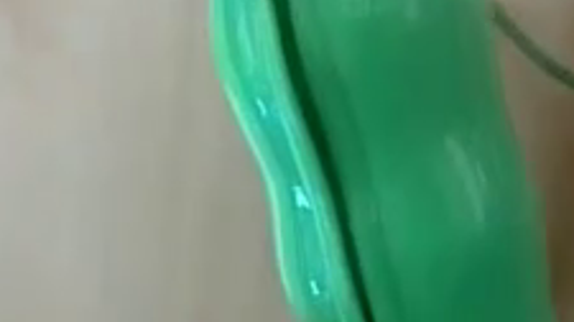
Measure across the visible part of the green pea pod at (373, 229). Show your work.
Actual size ~ 3.2 cm
Edge pixels: (275, 255), (532, 188)
Size in the image = sqrt((532 - 275)**2 + (255 - 188)**2) = 266 px
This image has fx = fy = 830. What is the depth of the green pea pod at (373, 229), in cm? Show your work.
Distance from the camera = focal length * actual size / size in the image = 830 * 3.2 / 266 = 10.0 cm
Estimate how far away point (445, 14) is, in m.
0.093
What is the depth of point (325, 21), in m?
0.092
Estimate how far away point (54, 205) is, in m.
0.156
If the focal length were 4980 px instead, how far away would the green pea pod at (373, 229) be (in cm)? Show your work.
Distance from the camera = focal length * actual size / size in the image = 4980 * 3.2 / 266 = 59.9 cm
